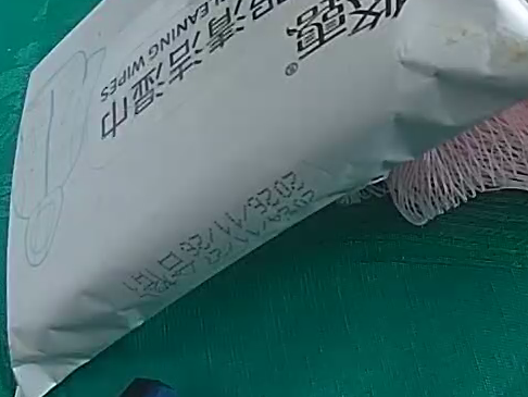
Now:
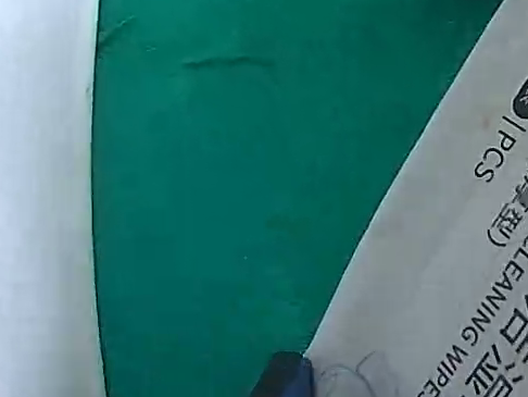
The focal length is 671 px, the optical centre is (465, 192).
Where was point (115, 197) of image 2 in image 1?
out of view
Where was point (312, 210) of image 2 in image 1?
[62, 18]
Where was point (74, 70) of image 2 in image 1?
out of view
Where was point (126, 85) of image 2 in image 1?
out of view
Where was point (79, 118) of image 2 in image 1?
out of view
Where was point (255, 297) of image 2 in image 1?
[6, 70]
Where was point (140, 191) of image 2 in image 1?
out of view
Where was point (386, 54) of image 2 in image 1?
out of view
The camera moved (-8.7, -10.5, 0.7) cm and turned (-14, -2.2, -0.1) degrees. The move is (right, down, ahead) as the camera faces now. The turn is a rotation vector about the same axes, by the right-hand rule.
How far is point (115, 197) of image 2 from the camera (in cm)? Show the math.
Match in image 1: out of view, so can't triangulate
Estimated depth ~ 16.8 cm
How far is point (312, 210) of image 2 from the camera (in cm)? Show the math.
Match in image 1: (62, 18)
Lens distortion: too large to triangulate
Estimated depth ~ 16.3 cm
